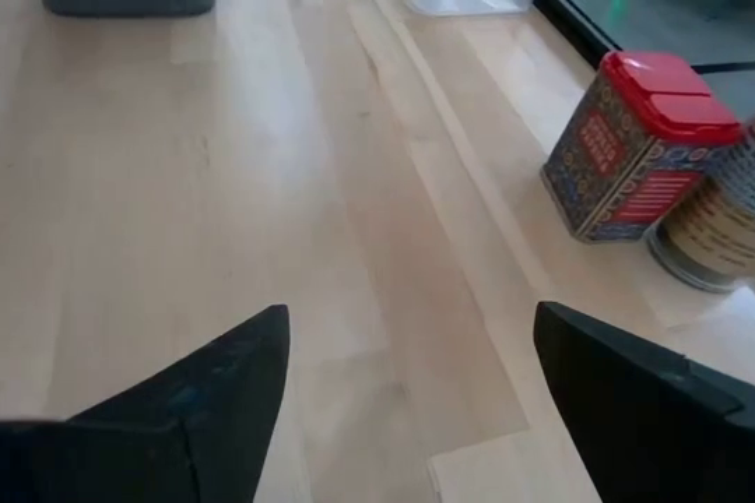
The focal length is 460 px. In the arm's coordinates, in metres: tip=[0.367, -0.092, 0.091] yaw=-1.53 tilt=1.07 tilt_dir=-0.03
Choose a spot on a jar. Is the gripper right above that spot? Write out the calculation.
Jar: at (741, 196)
Going straight down, the gripper lands at: (367, 452)
Offset right in the picture ≈ 0.165 m
Offset up in the picture ≈ 0.097 m
Picture right, in the arm's axes = (cos(yaw), sin(yaw)) = (cos(-1.53), sin(-1.53)) = (0.041, -0.999)
Picture up, in the arm's axes = (-sin(yaw), cos(yaw)) = (0.999, 0.041)
Move = offset right × picture right + offset up × picture up = 0.165 × (0.041, -0.999) + 0.097 × (0.999, 0.041) = (0.104, -0.161) m
Target = tip + move = (0.367, -0.092) + (0.104, -0.161) = (0.471, -0.253) m
Distance to move = √(0.104² + (-0.161)²) = 0.192 m
Lined up (within 0.02 m)? 0.192 ≥ 0.02, so no
